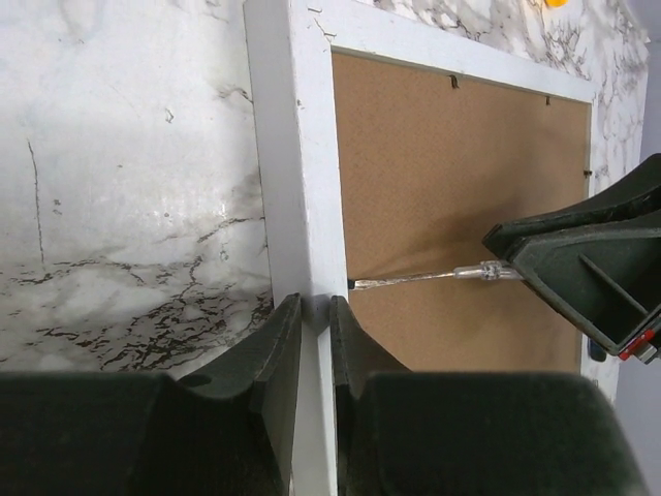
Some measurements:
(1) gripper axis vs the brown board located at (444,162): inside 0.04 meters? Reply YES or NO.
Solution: NO
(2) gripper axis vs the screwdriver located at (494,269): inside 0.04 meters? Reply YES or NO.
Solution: NO
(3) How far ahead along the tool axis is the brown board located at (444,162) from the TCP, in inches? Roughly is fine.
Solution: Roughly 3 inches.
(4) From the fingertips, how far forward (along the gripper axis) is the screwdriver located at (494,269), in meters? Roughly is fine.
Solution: 0.04 meters more.
